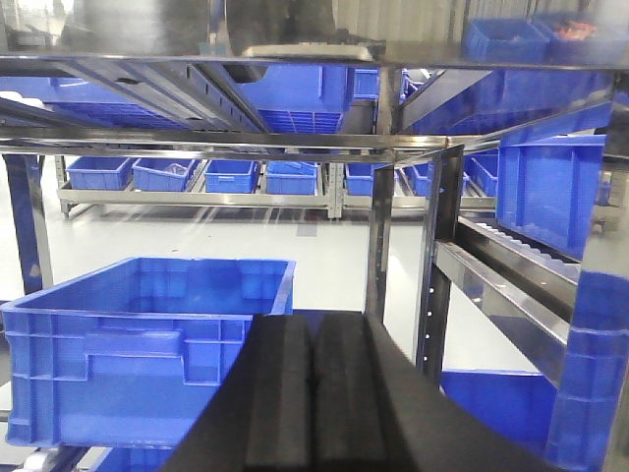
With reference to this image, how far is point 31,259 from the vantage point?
3.066 feet

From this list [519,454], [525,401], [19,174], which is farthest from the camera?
[525,401]

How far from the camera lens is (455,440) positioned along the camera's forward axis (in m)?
0.069

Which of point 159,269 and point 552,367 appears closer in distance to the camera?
point 552,367

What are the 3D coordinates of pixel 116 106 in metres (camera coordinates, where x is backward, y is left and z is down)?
(-0.595, 0.240, -0.138)

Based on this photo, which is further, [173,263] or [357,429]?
[173,263]

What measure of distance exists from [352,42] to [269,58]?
0.147 feet

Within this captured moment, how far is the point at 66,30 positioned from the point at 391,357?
190mm

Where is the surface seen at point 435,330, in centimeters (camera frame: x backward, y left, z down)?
(-89.0, -22.4, 20.4)

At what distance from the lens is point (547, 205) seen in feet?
2.621

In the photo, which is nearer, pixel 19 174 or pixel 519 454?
pixel 519 454

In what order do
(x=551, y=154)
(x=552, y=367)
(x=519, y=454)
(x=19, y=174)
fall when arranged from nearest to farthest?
1. (x=519, y=454)
2. (x=552, y=367)
3. (x=551, y=154)
4. (x=19, y=174)

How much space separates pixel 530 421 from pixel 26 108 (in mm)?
1095

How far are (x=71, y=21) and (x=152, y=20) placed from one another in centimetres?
5.0

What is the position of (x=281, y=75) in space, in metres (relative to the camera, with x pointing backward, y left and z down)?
(-0.566, 0.037, -0.169)

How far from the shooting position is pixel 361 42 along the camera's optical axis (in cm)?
26.0

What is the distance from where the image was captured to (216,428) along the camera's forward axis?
7.6 cm

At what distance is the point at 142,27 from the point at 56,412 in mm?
496

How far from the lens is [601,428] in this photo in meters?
0.310

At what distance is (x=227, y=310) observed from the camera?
0.955 meters

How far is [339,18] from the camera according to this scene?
0.841 ft

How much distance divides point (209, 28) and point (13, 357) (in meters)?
0.492

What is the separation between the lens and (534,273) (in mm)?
524
